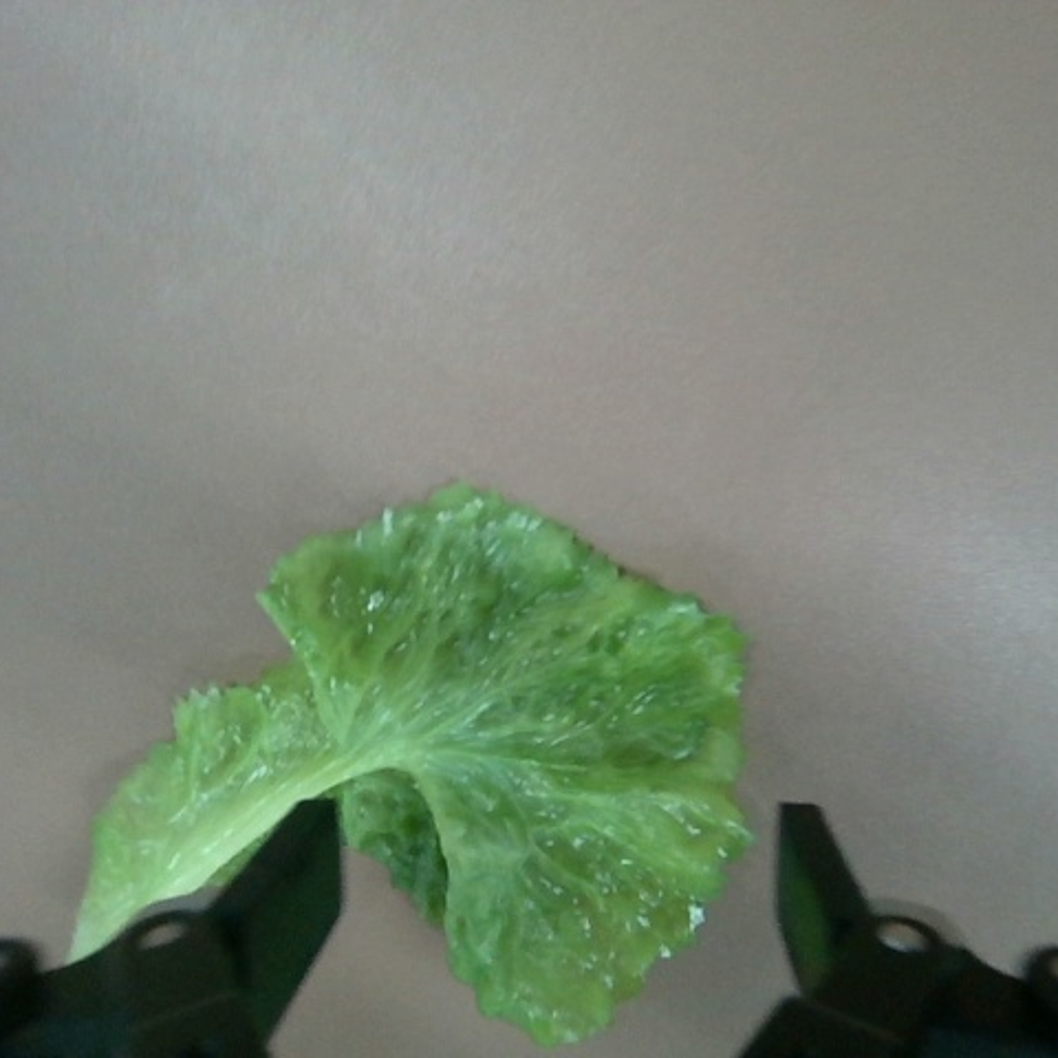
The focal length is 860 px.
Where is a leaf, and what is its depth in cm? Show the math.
Location: (494, 752)
Edges: (178, 705), (737, 806)
Span in pixels = sqrt((737 - 178)**2 + (806 - 705)**2) = 568 px
True span ~ 14.1 cm
Depth = focal length * true span / span in pixels = 860 * 14.1 / 568 = 21.3 cm
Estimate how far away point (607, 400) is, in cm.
20.8
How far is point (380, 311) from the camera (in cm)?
20.3
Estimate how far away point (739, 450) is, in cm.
21.1
